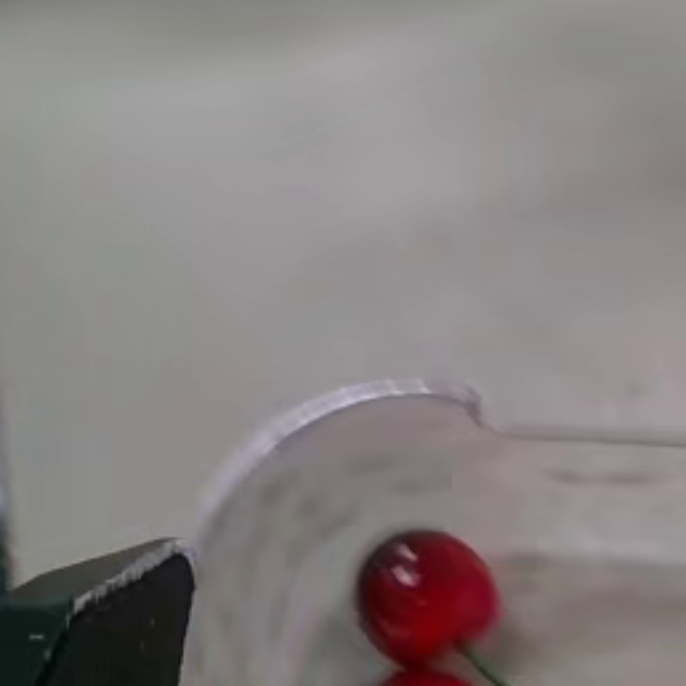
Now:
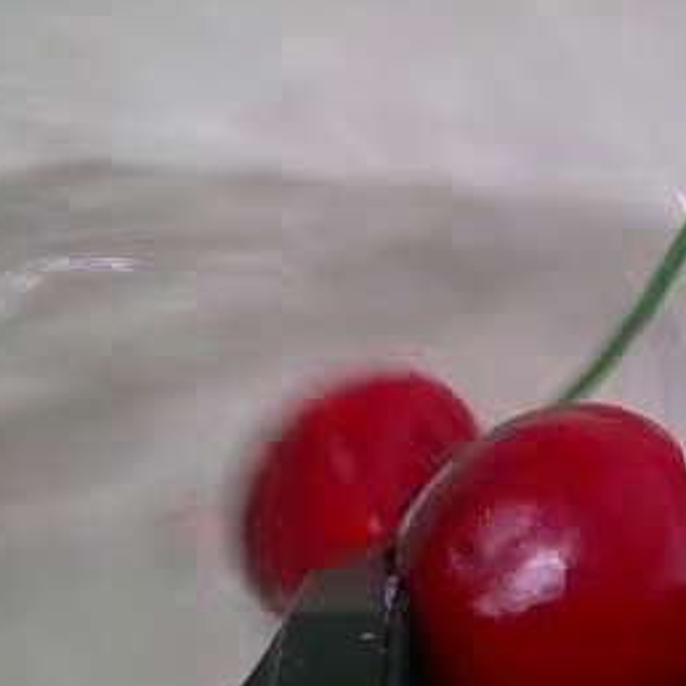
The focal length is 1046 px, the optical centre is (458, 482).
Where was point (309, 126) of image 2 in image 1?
[569, 540]
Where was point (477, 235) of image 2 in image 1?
[667, 596]
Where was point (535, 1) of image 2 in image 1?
out of view
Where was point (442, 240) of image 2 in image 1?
[647, 600]
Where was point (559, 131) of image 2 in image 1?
out of view
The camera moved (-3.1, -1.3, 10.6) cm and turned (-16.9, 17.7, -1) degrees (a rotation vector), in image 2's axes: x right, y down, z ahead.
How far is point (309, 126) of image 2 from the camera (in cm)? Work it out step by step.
Match in image 1: (569, 540)
Lens distortion: small
With the camera's turn undone = (569, 540) rotated by (16.9, -17.7, 1) degrees = (240, 221)
Shift in y = 221 - 126 = 95 px
Pixels from centre = 221 - 482 = -261 px
Depth = (focal length · move down - pixels from centre · move ahead) / shift = (1046 · (-1.3) - (-261) · 10.6) / 95 = (-1359.8 - (-2766.6)) / 95 = 1406.8 / 95 = 14.8 cm
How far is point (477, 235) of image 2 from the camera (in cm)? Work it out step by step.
Match in image 1: (667, 596)
Lens distortion: small
With the camera's turn undone = (667, 596) rotated by (16.9, -17.7, 1) degrees = (340, 284)
Shift in x = 340 - 477 = -137 px
Pixels from centre = 340 - 458 = -118 px
Depth = (focal length · move right - pixels from centre · move ahead) / shift = (1046 · (-3.1) - (-118) · 10.6) / (-137) = (-3242.6 - (-1250.8)) / (-137) = -1991.8 / (-137) = 14.5 cm
